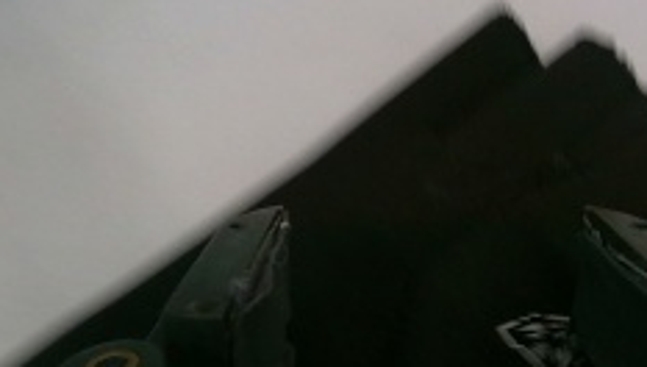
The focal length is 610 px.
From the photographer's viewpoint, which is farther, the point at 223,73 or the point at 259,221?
the point at 223,73

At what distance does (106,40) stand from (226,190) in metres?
0.07

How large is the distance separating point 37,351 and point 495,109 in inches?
5.16

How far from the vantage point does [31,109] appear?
0.19 m

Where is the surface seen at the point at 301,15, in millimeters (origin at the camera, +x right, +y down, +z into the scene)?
(-6, -52, 191)

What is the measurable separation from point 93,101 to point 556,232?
0.14 metres

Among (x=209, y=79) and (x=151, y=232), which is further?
(x=209, y=79)

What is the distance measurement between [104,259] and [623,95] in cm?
14.4

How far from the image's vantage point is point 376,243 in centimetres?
14.3

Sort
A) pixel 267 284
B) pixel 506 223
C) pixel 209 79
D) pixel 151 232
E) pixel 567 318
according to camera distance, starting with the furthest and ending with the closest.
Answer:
pixel 209 79
pixel 151 232
pixel 506 223
pixel 567 318
pixel 267 284

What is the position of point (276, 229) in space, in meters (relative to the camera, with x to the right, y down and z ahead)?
(-0.007, 0.007, 0.097)

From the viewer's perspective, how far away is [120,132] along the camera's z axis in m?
0.18

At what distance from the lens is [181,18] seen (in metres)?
0.20

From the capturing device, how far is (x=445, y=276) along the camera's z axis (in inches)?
5.24

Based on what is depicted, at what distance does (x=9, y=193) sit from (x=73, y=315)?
0.04 metres

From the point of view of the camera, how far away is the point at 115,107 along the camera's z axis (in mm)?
184

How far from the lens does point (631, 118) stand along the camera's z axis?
0.15 m

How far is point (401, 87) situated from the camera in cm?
17.3

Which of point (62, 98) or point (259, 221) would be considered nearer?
point (259, 221)

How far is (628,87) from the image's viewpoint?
15.9 centimetres

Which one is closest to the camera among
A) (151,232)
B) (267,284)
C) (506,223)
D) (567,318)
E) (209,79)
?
(267,284)

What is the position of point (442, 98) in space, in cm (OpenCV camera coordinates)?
(3.4, -2.3, 16.7)

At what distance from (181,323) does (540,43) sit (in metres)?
0.14
